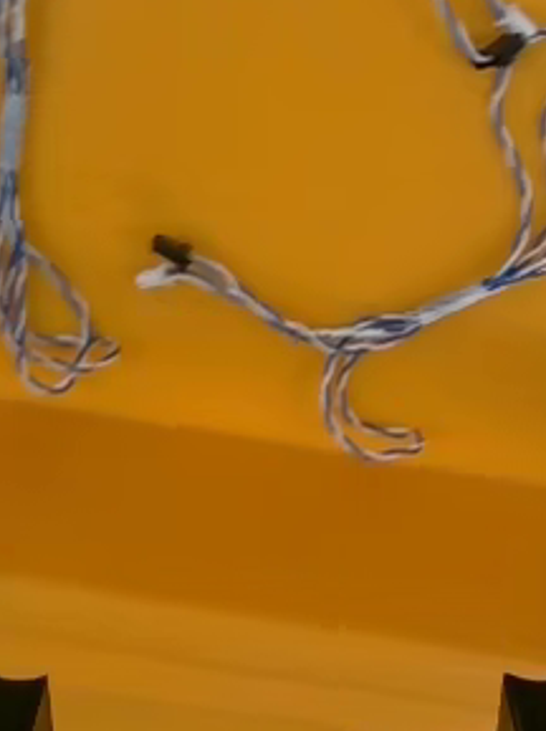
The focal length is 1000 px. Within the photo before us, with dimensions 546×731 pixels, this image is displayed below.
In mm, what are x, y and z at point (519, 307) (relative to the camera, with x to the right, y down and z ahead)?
(65, -16, 263)

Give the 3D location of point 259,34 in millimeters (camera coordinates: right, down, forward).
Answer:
(-3, -78, 229)

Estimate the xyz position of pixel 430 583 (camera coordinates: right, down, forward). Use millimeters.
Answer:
(39, 52, 254)

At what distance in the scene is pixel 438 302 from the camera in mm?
260

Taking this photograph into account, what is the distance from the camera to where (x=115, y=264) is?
0.259 meters

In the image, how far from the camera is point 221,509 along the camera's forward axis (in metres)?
0.262

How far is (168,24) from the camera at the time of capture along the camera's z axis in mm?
228

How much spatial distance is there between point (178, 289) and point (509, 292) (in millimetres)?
86

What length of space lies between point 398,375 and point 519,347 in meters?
0.033

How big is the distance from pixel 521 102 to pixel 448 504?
0.364 feet

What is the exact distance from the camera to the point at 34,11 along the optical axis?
228 mm

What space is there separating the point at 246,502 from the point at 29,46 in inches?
5.01

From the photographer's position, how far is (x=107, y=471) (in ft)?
0.875

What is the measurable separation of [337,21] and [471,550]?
0.453ft

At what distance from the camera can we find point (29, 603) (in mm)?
234

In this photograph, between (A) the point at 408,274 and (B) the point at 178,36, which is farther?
(A) the point at 408,274

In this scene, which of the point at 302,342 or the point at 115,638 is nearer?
the point at 115,638

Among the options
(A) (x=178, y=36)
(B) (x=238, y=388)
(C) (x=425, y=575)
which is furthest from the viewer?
(B) (x=238, y=388)

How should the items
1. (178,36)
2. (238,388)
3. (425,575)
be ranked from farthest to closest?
(238,388) > (425,575) > (178,36)

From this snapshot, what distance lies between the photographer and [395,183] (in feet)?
0.807

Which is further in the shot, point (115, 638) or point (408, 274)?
point (408, 274)

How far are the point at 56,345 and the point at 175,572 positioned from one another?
7.0 cm

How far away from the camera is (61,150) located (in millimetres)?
244
